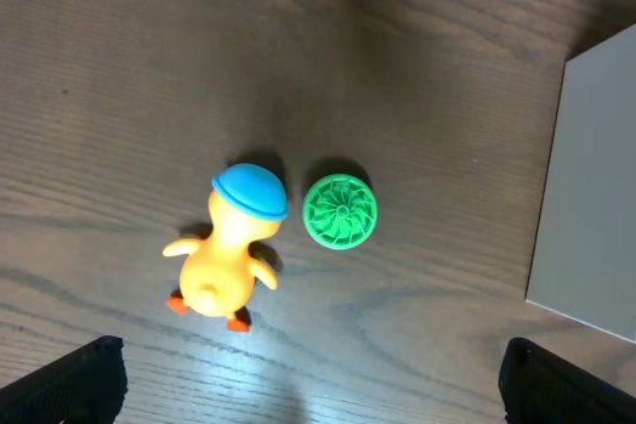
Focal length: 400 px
<question>Left or right: which lateral move takes the gripper away from the small orange-yellow duck seen at (222,271)?
A) right B) left</question>
<answer>A) right</answer>
<question>Can you confirm whether the gripper is to the right of the round green ribbed disc seen at (341,204)?
A) No B) Yes</question>
<answer>A) No</answer>
<question>in the photo, does the small orange-yellow duck seen at (222,271) have to go down or up to get to the round green ribbed disc seen at (341,204)?
A) down B) up</question>
<answer>B) up</answer>
